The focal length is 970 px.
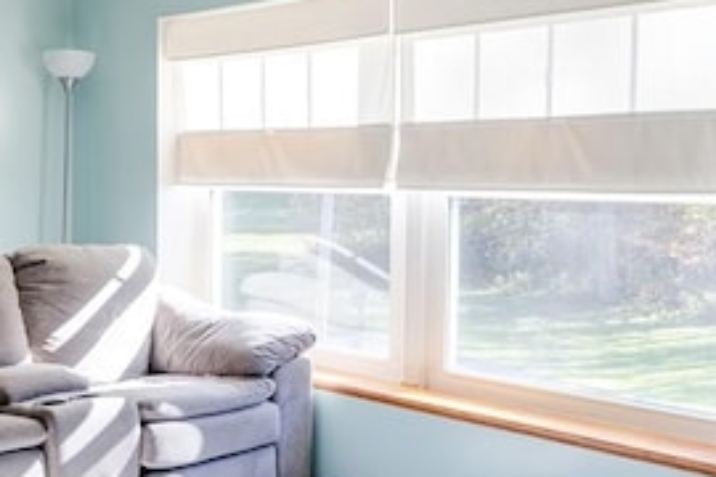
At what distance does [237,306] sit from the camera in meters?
4.41

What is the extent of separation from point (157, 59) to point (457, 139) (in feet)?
5.32

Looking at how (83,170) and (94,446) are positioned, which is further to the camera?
(83,170)

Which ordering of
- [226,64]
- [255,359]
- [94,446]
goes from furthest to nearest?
[226,64] → [255,359] → [94,446]

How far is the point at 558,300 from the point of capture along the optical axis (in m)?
3.43

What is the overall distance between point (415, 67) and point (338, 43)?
1.18 ft

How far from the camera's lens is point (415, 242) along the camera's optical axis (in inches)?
146

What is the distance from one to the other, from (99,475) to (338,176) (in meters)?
1.49

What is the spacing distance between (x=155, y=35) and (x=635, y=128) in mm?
2255

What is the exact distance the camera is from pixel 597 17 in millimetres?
3217

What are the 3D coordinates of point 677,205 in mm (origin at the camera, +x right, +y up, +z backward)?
(949, 105, -3169)

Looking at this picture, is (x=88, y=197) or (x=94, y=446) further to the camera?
(x=88, y=197)

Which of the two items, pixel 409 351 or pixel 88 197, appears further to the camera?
pixel 88 197

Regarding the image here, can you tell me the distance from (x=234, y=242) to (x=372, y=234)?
0.80 metres

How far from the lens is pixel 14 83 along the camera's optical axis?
447 centimetres

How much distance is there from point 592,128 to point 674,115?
24 cm

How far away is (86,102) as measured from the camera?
469 centimetres

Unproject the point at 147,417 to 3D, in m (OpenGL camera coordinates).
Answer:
(-0.70, -0.59, -3.17)

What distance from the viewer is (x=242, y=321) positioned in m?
3.76

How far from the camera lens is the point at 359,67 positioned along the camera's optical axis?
12.5 feet

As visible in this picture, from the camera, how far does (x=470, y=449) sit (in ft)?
11.1

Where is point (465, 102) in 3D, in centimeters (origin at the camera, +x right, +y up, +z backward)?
(36, 48, -353)

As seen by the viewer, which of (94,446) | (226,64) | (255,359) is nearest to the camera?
(94,446)
